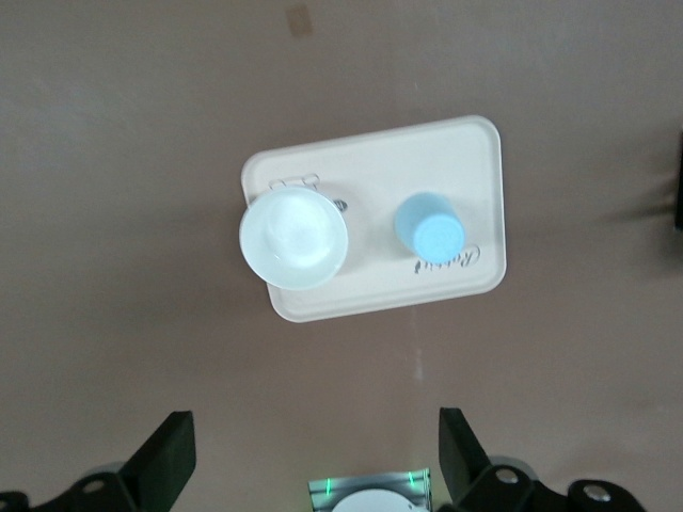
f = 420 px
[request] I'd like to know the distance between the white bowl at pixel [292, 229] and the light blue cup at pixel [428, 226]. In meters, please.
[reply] That's roughly 0.165 m.
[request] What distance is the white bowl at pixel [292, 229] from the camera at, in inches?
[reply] Approximately 19.6 in.
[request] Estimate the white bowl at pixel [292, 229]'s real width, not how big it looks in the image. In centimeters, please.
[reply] Approximately 11.9 cm.
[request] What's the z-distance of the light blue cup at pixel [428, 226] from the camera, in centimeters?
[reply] I'd estimate 42.7 cm.
